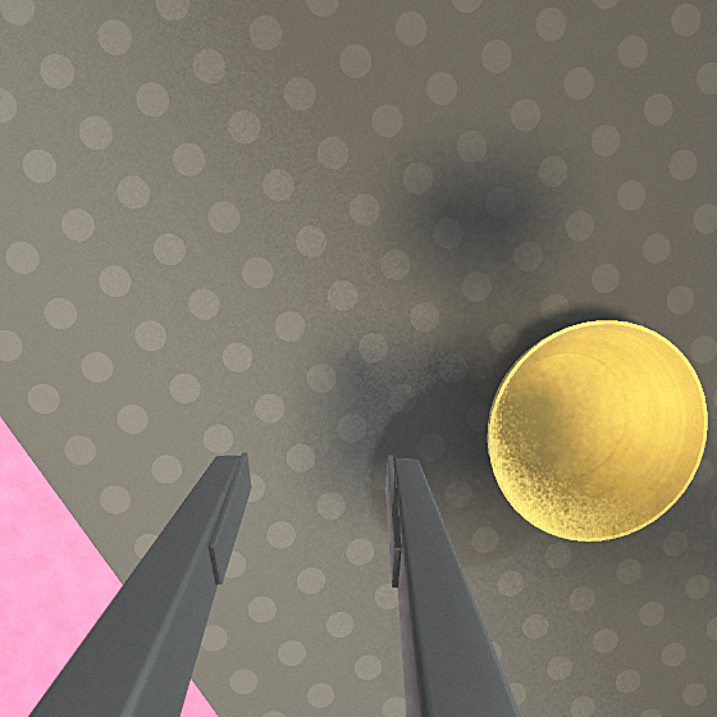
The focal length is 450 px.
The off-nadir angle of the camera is 8 degrees.
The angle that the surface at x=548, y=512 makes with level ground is 64 degrees.
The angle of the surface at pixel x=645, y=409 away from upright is 34 degrees.
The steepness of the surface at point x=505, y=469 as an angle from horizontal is 62 degrees.
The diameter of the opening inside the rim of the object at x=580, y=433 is 10 cm.
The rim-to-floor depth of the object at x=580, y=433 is 3 cm.
